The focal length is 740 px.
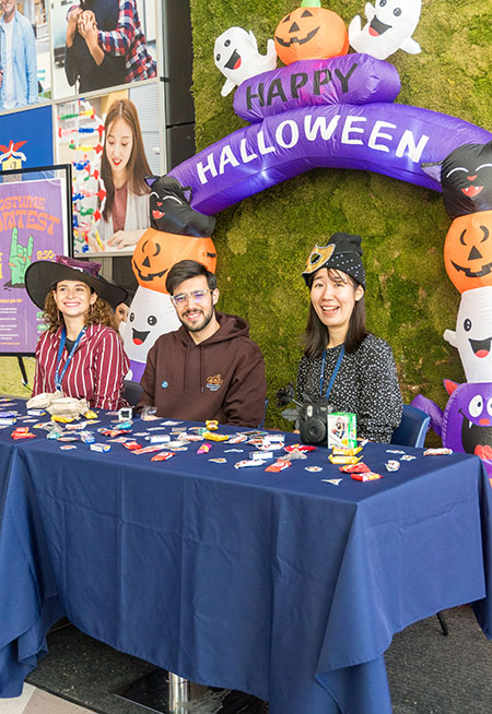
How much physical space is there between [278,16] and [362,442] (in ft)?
9.87

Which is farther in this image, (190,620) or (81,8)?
(81,8)

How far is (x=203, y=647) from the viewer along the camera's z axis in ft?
5.78

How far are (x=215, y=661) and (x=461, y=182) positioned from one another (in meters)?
2.15

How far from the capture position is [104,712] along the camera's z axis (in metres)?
2.15

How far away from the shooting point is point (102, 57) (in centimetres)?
521

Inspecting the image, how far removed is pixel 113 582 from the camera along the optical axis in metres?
1.97

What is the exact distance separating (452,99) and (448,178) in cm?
79

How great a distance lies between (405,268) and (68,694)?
2.57 m

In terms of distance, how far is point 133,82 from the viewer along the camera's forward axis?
198 inches

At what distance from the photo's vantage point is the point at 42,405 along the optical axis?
9.45 ft

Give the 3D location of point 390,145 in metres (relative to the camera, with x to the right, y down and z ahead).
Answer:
(0.64, -0.94, 3.28)

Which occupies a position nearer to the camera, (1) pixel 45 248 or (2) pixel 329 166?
(2) pixel 329 166

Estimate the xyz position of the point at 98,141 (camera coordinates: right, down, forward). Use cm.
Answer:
(-105, -154, 529)

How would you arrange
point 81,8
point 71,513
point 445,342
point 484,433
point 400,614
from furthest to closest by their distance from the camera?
point 81,8 → point 445,342 → point 484,433 → point 71,513 → point 400,614

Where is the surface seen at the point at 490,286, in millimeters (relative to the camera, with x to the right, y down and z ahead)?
(1019, -294, 3084)

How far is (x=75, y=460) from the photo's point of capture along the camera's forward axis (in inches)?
80.1

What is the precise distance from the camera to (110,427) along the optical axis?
249 centimetres

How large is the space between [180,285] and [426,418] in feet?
3.51

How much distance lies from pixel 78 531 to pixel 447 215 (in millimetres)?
2461

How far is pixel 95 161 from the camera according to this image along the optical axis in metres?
5.32

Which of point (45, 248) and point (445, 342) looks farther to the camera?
point (45, 248)

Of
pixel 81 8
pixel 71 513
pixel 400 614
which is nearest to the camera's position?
pixel 400 614
